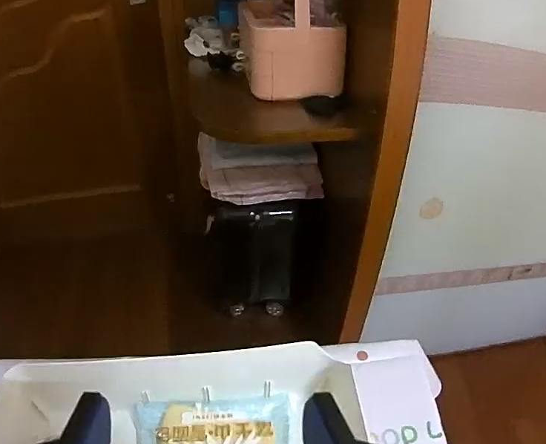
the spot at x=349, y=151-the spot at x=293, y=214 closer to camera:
The spot at x=349, y=151.
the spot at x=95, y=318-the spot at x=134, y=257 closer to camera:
The spot at x=95, y=318.
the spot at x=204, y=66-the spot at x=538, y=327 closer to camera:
The spot at x=204, y=66.
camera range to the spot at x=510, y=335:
1.24 metres.
